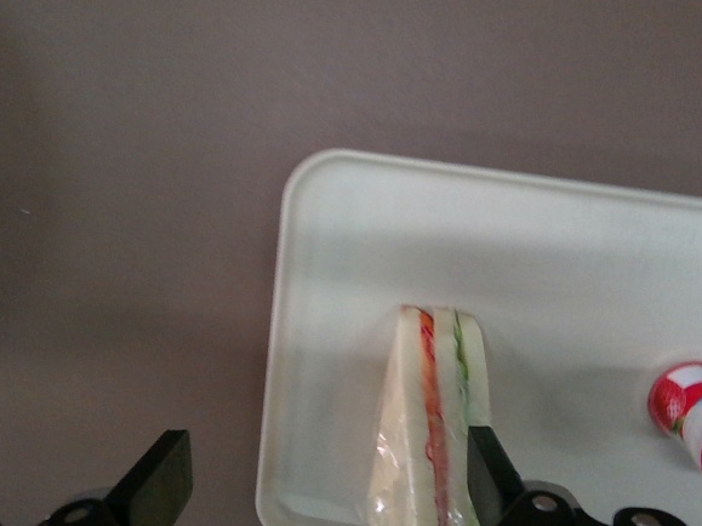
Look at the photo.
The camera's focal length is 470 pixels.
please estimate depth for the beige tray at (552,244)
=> 25.7 centimetres
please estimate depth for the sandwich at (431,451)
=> 20.7 centimetres
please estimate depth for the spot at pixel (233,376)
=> 30.2 centimetres
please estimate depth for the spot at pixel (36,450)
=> 33.3 centimetres
